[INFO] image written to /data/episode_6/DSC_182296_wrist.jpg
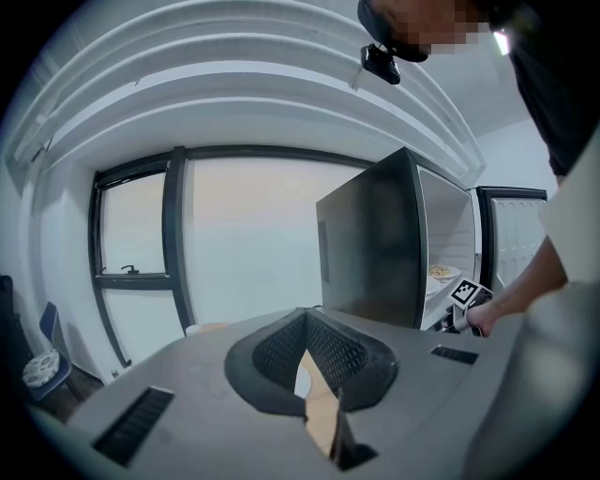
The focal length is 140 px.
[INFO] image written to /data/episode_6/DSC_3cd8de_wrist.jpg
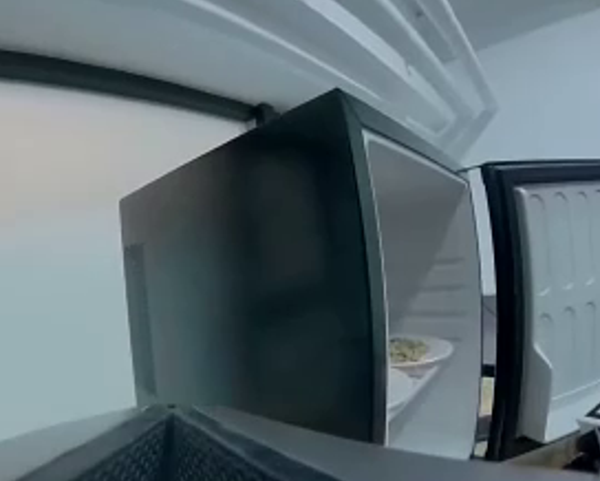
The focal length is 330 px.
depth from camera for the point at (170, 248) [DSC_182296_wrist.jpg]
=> 67.2 centimetres
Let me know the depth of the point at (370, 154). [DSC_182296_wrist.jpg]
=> 103.9 centimetres
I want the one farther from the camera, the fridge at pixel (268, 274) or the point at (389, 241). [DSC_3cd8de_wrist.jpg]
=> The point at (389, 241)
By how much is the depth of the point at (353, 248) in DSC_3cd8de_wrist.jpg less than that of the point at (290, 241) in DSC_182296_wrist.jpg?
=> 73.7 centimetres
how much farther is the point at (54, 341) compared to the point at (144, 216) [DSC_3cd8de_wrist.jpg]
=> 30.7 centimetres
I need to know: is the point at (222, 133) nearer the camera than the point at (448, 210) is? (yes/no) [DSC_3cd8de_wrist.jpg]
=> No
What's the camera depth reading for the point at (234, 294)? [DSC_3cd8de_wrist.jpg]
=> 27.5 centimetres
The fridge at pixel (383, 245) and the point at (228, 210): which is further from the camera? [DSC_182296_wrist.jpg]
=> The point at (228, 210)
